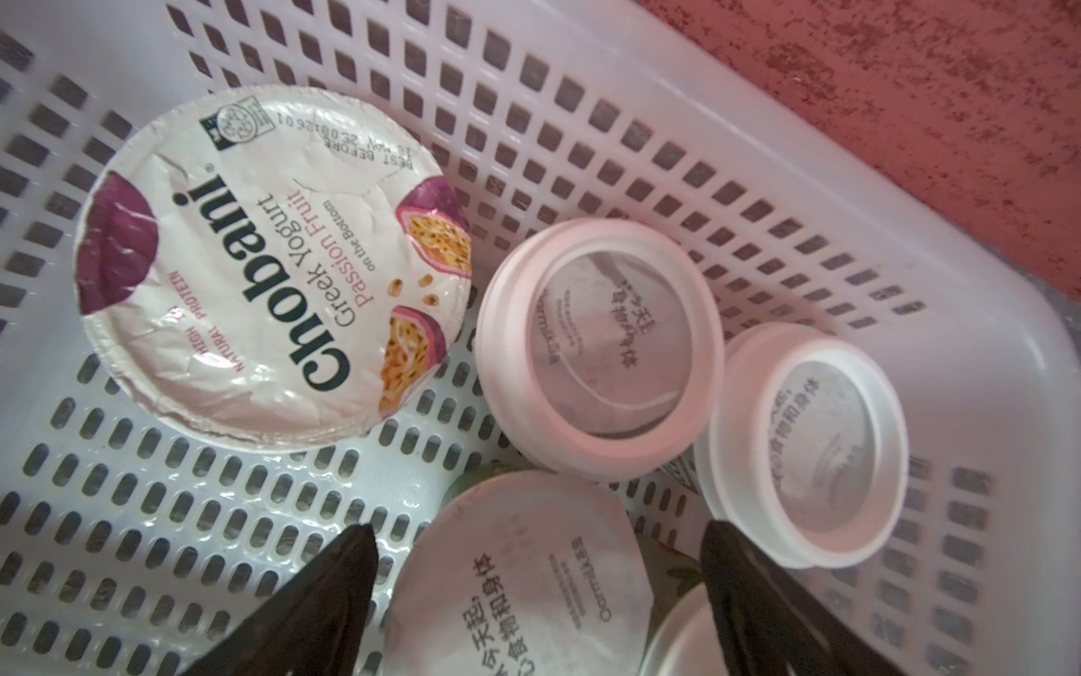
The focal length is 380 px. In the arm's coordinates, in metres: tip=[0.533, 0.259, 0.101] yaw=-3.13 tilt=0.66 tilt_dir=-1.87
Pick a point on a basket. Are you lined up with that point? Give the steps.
Basket: at (572, 114)
Going straight down, the gripper lands at: (530, 540)
Gap right in the picture ~ 0.007 m
Gap up in the picture ~ 0.107 m
Picture right, in the arm's axes = (cos(yaw), sin(yaw)) = (cos(-3.13), sin(-3.13)) = (-1.000, -0.012)
Picture up, in the arm's axes = (-sin(yaw), cos(yaw)) = (0.012, -1.000)
Move = gap right * picture right + gap up * picture up = 0.007 * (-1.000, -0.012) + 0.107 * (0.012, -1.000) = (-0.006, -0.107) m
Goal = tip + move = (0.533, 0.259) + (-0.006, -0.107) = (0.527, 0.152) m
Length of the move = sqrt((-0.006)**2 + (-0.107)**2) = 0.107 m
Lined up (within 0.02 m)? 0.107 >= 0.02, so no
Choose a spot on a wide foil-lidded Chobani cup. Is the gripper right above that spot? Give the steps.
Wide foil-lidded Chobani cup: at (275, 268)
Going straight down, the gripper lands at: (530, 540)
Gap right in the picture ~ -0.071 m
Gap up in the picture ~ 0.067 m
Picture right, in the arm's axes = (cos(yaw), sin(yaw)) = (cos(-3.13), sin(-3.13)) = (-1.000, -0.012)
Picture up, in the arm's axes = (-sin(yaw), cos(yaw)) = (0.012, -1.000)
Move = gap right * picture right + gap up * picture up = -0.071 * (-1.000, -0.012) + 0.067 * (0.012, -1.000) = (0.072, -0.066) m
Goal = tip + move = (0.533, 0.259) + (0.072, -0.066) = (0.605, 0.193) m
Length of the move = sqrt(0.072**2 + (-0.066)**2) = 0.098 m
Lined up (within 0.02 m)? 0.098 >= 0.02, so no
